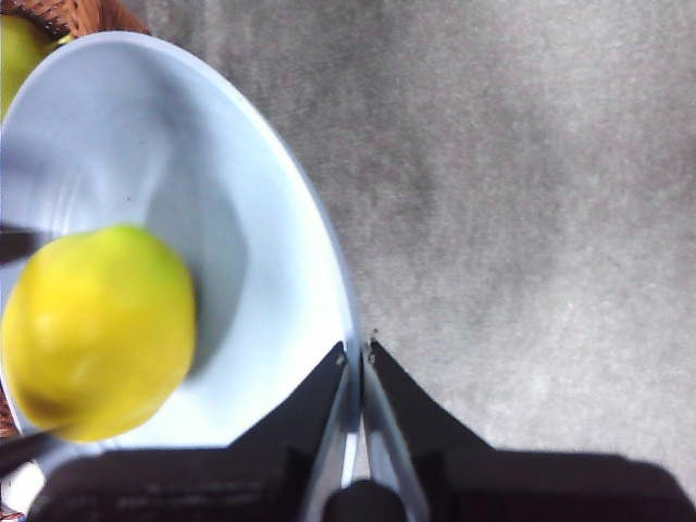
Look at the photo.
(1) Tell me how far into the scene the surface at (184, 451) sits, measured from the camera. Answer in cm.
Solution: 5.8 centimetres.
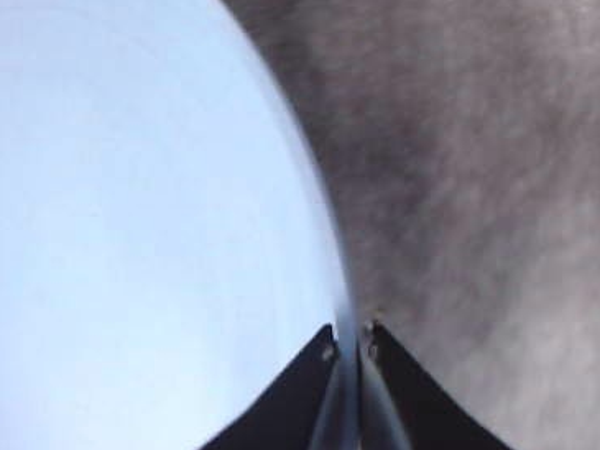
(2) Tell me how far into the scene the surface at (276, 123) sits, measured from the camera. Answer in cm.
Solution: 14.9 centimetres.
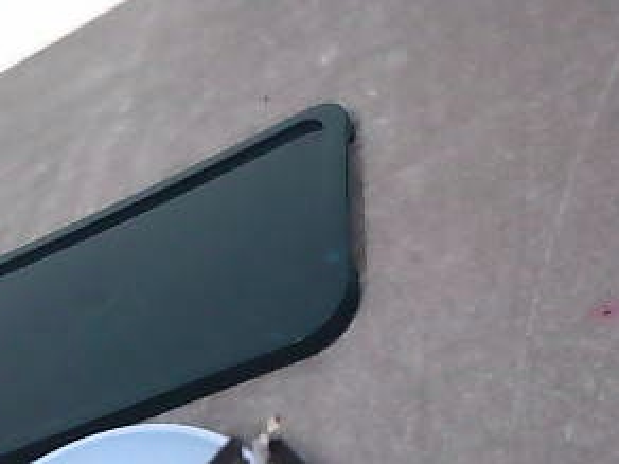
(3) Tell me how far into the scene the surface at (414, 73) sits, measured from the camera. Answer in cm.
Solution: 46.7 centimetres.
